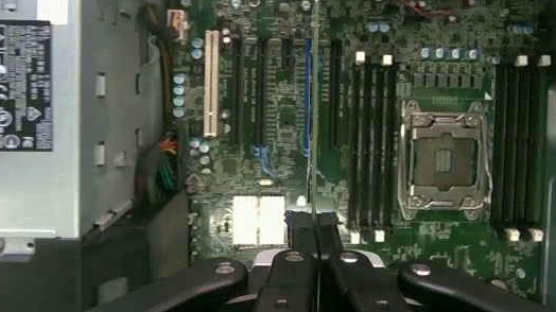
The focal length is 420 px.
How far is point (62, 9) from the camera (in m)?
0.203
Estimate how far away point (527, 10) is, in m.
0.359
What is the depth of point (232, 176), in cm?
35.4
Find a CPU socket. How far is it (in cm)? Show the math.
Position in the image: (442, 170)
Edges: (444, 113), (444, 209)
Size in the image = 209 − 113 = 96 px
True size ≈ 8.3 cm
Depth = focal length × true size ÷ size in the image = 420 × 8.3 ÷ 96 = 36.3 cm
